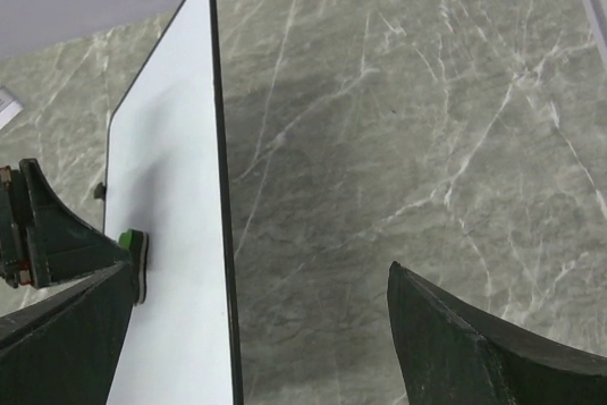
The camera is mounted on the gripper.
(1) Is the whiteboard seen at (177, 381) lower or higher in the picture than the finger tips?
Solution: lower
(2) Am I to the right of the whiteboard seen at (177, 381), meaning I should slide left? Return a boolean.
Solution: true
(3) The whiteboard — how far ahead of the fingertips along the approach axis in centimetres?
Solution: 4.2 cm
